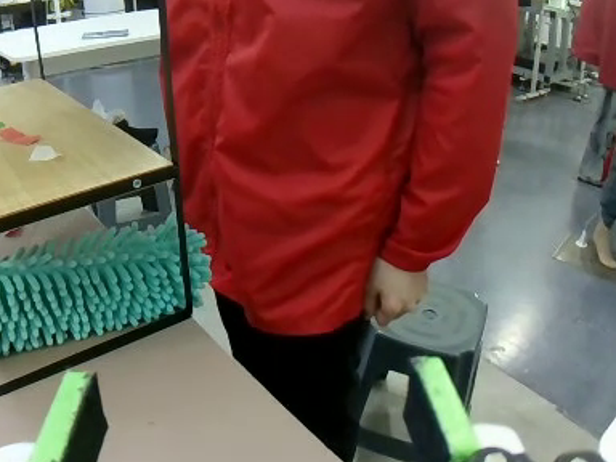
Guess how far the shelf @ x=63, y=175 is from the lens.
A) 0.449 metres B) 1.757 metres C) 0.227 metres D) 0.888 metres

A) 0.449 metres

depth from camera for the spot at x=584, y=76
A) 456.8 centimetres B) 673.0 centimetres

A) 456.8 centimetres

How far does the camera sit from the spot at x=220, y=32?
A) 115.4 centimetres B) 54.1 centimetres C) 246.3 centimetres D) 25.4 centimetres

B) 54.1 centimetres

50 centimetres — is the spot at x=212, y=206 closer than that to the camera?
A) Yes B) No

B) No

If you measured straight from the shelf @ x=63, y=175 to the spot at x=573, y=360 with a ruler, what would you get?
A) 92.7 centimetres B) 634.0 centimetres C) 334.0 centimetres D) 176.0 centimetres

D) 176.0 centimetres

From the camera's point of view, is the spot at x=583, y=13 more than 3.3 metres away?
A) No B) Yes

A) No

